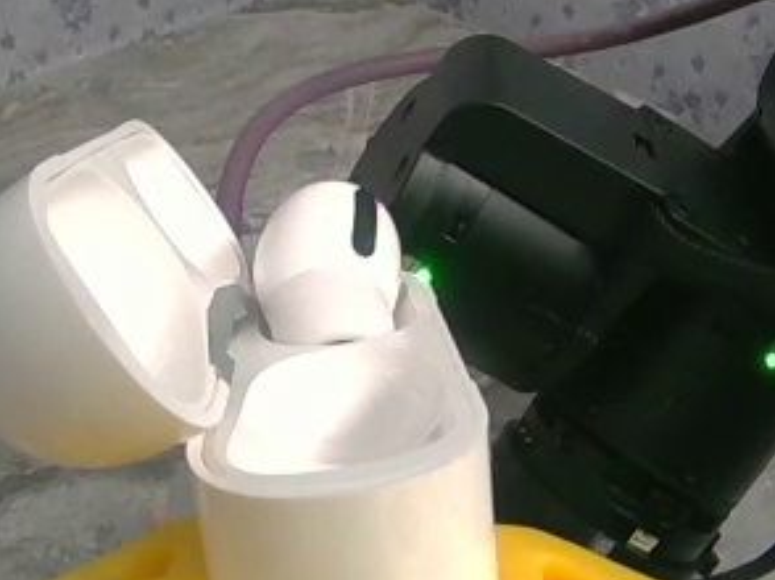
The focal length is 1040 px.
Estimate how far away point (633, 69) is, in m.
0.824
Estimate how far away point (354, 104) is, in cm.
70.2
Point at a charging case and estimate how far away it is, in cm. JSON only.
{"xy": [106, 341], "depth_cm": 6.2}
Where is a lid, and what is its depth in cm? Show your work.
Position in the image: (83, 288)
Endpoints: (30, 178), (165, 450)
Apparent size = √((165 - 30)² + (450 - 178)²) = 304 px
True size ≈ 2.0 cm
Distance = focal length × true size / apparent size = 1040 × 2.0 / 304 = 6.8 cm
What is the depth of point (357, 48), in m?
0.772
